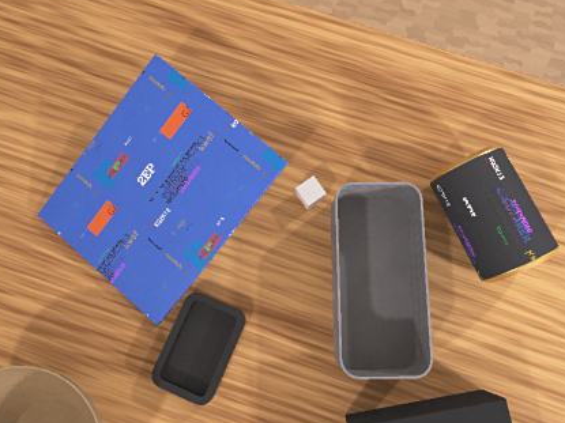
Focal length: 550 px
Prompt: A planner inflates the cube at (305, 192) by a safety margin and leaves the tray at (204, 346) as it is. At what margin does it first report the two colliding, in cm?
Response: 12

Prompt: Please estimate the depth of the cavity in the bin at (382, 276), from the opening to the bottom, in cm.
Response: 6

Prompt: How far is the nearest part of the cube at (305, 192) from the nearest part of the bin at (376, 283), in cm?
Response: 1

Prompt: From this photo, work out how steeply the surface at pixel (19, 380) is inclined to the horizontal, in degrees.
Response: 64

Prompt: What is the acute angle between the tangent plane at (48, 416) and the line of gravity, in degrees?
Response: 90

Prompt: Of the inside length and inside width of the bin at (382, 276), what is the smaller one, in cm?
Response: 7

